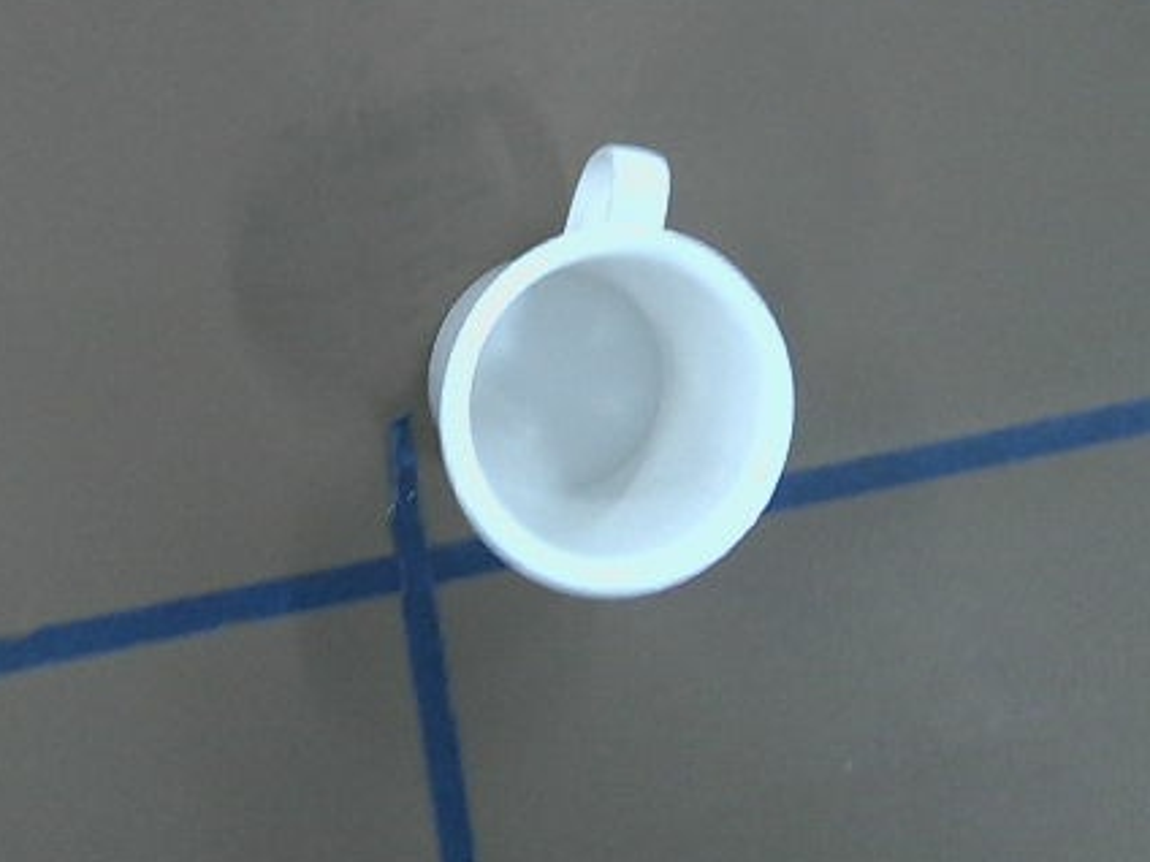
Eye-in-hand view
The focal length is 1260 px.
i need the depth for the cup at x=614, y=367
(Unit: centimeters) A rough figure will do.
The camera is 33 centimeters from the cup at x=614, y=367.
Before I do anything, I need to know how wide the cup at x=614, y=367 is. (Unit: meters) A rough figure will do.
My estimate is 0.08 meters.
